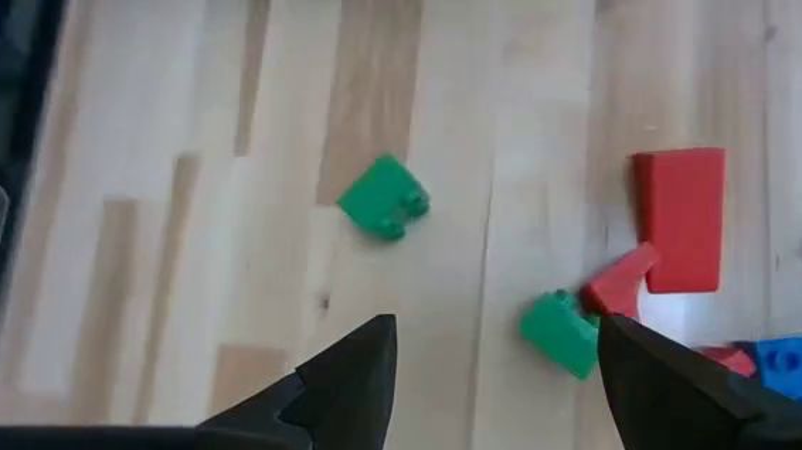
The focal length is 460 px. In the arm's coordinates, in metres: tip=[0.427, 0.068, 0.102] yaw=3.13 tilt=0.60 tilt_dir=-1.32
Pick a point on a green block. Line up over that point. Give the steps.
Green block: at (560, 336)
Going straight down, the gripper lands at: (511, 346)
Gap right in the image: about 0.020 m
Gap up in the image: about 0.002 m
Image right, in the arm's axes = (cos(yaw), sin(yaw)) = (cos(3.13), sin(3.13)) = (-1.000, 0.012)
Image up, in the arm's axes = (-sin(yaw), cos(yaw)) = (-0.012, -1.000)
Move = gap right * image right + gap up * image up = 0.020 * (-1.000, 0.012) + 0.002 * (-0.012, -1.000) = (-0.020, -0.002) m
Goal = tip + move = (0.427, 0.068) + (-0.020, -0.002) = (0.407, 0.066) m
Distance to move = sqrt((-0.020)^2 + (-0.002)^2) = 0.02010 m
Lined up already (within 0.02 m)? 0.02010 >= 0.02, so no
